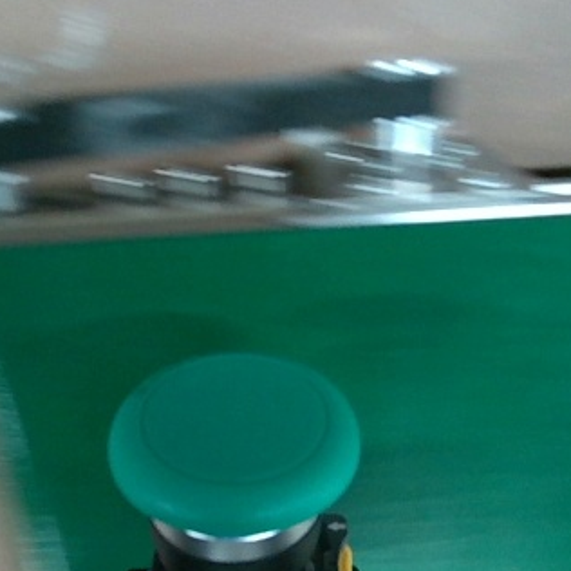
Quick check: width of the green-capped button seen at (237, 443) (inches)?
Approximately 1.6 inches.
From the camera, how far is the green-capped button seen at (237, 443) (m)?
About 0.110 meters.
